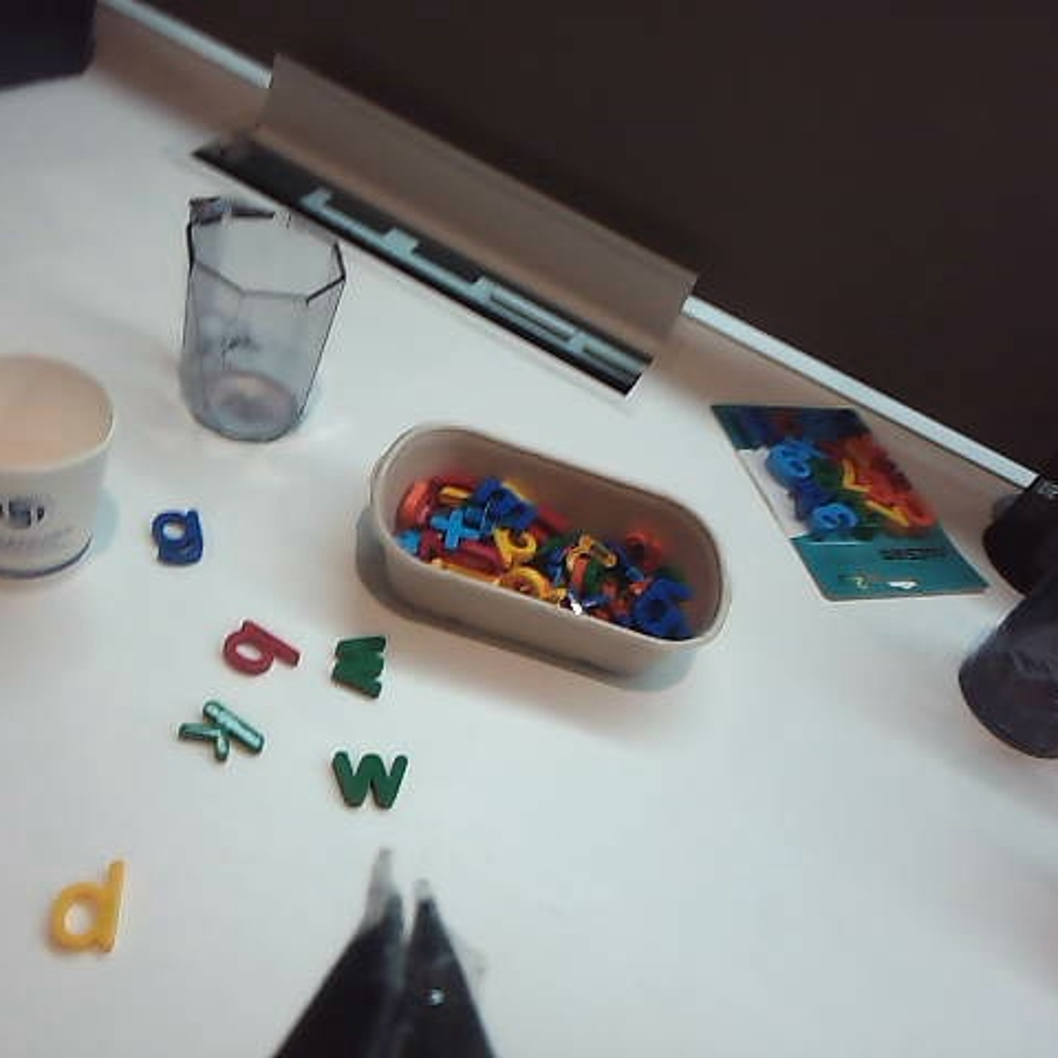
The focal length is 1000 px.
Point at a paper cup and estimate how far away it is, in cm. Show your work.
Position in the image: (16, 424)
Edge pixels: (15, 355), (15, 574)
Size in pixels = 574 − 355 = 219 px
Physical size ≈ 9.4 cm
Depth = focal length × physical size ÷ size in pixels = 1000 × 9.4 ÷ 219 = 42.9 cm
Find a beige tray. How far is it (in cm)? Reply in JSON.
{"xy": [600, 505], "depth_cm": 55.6}
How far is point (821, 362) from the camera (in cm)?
75.8
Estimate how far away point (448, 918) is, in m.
0.405
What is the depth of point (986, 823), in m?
0.518
